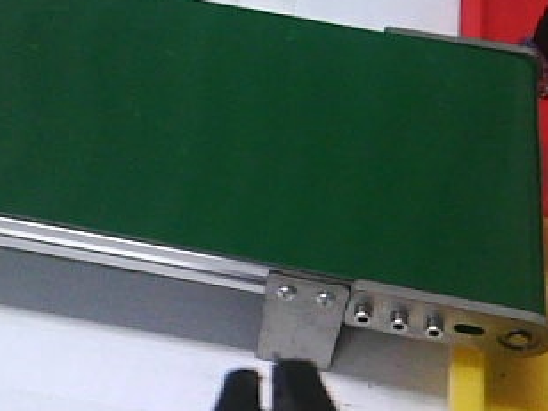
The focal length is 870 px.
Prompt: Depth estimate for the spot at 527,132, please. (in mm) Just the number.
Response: 400

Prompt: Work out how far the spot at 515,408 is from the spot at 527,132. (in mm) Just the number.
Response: 123

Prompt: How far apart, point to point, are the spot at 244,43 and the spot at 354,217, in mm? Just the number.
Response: 111

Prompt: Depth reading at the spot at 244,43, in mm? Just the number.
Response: 419

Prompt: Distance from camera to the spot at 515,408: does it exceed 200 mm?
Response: yep

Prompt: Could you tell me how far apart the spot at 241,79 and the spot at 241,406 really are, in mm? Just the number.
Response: 316

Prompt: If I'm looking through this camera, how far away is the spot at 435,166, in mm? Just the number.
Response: 383

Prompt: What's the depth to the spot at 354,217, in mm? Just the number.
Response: 362

